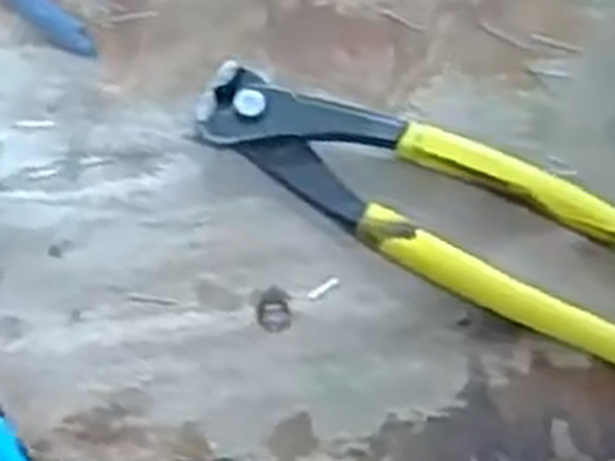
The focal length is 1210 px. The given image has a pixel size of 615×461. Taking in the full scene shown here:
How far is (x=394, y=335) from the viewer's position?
370mm

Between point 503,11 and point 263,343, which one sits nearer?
point 263,343

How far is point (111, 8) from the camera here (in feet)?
1.316

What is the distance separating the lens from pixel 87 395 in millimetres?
349

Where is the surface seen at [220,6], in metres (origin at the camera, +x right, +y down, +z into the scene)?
(-0.029, -0.076, 0.410)

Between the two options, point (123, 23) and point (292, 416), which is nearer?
point (292, 416)

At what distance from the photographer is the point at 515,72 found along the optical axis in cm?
41.2

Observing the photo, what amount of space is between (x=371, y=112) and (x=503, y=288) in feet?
0.222

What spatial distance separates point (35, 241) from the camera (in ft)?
1.210

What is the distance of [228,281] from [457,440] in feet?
0.266

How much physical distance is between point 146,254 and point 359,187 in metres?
0.069

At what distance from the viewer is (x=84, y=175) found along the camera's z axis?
381 millimetres

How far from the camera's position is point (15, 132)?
15.06 inches

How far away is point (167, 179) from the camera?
382 mm

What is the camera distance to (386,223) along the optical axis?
37.2 centimetres

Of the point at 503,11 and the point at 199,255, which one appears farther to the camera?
the point at 503,11

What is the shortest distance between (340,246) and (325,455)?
6.5cm

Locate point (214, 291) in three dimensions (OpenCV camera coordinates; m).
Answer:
(-0.028, 0.019, 0.369)

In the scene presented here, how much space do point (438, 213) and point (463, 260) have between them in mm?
22

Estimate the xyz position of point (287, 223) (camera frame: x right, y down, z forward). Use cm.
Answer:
(-0.6, -0.2, 37.9)
